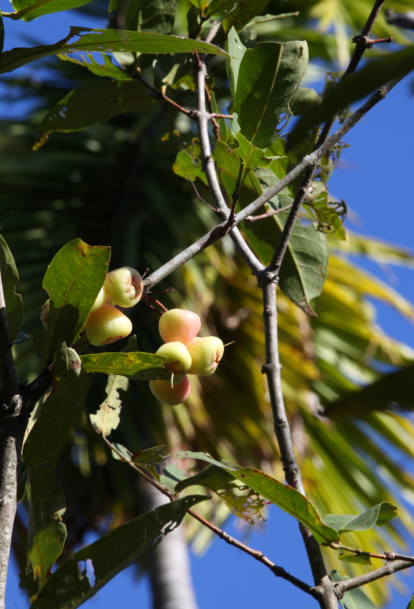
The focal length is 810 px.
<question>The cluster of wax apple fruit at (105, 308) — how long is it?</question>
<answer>6.7 cm.</answer>
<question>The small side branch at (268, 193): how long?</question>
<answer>27.7 cm.</answer>
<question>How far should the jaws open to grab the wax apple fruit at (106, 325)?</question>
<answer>3.7 cm.</answer>
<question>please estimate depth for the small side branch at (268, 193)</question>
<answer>67.0 cm.</answer>
